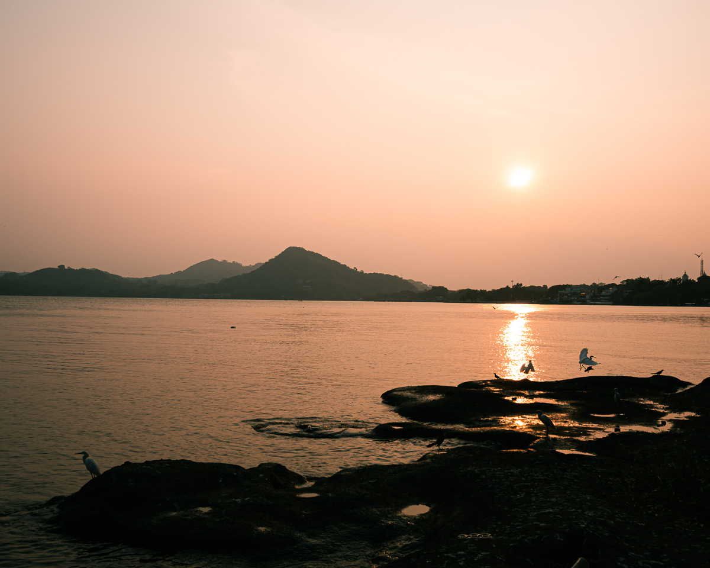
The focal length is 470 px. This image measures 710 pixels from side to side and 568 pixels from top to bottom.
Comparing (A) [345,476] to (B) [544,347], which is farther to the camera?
(B) [544,347]

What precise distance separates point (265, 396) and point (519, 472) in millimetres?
19092

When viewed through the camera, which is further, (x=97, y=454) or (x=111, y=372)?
(x=111, y=372)

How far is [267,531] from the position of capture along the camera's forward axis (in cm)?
1066

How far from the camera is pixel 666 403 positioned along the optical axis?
27.5 meters

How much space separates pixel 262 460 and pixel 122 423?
9.14 m

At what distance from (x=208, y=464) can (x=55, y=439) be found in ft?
31.9

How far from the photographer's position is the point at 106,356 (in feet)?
154

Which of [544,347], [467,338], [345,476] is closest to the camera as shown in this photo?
[345,476]

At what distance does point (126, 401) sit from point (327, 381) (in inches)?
547

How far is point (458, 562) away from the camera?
28.6 ft

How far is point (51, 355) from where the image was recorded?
46062 millimetres

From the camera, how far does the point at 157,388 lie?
1233 inches

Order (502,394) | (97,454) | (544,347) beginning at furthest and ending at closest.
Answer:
(544,347)
(502,394)
(97,454)

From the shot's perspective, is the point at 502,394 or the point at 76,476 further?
the point at 502,394

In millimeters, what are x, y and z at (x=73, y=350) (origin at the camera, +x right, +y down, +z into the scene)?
(-30154, 7134, 50812)

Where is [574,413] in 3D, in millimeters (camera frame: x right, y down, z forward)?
(11452, 6754, 24766)

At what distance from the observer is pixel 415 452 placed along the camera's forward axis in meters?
17.8

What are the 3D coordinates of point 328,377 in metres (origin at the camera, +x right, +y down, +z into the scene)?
(-2.07, 7.38, 37.31)

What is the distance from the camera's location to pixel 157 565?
9.78 meters

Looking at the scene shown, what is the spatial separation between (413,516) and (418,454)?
18.6 feet

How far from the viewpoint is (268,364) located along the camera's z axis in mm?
44719

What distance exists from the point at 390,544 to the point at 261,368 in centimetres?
3302
